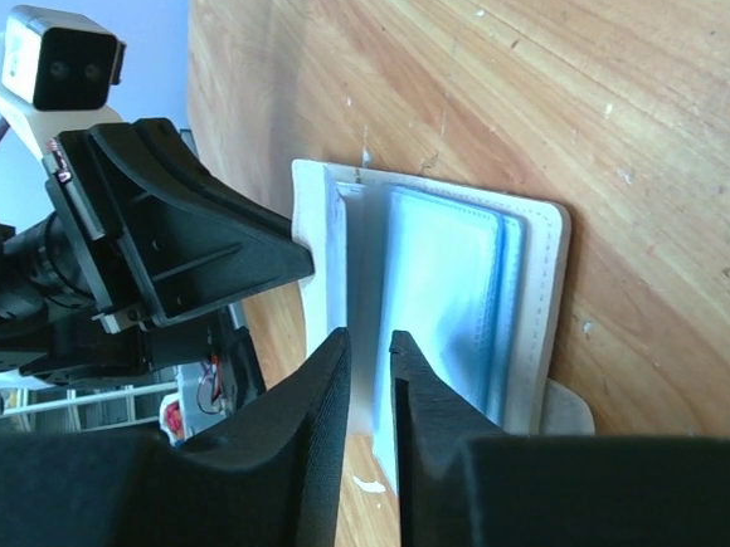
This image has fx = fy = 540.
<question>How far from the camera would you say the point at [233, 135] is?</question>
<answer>0.429 meters</answer>
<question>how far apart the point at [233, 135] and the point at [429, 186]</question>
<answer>0.302 meters</answer>
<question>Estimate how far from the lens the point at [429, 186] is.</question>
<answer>0.166 meters</answer>
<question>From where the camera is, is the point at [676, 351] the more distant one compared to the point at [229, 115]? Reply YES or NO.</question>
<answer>NO</answer>
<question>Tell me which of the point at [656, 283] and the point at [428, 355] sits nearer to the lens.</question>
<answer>the point at [656, 283]</answer>
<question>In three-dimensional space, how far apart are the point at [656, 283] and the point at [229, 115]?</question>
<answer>0.397 meters</answer>
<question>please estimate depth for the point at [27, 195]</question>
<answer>0.700 meters</answer>
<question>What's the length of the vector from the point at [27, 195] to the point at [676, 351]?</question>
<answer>0.781 meters</answer>
